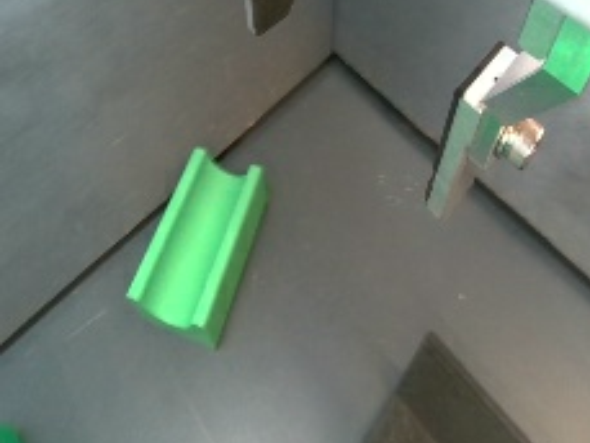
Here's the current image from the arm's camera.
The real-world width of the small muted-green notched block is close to 0.065 metres.
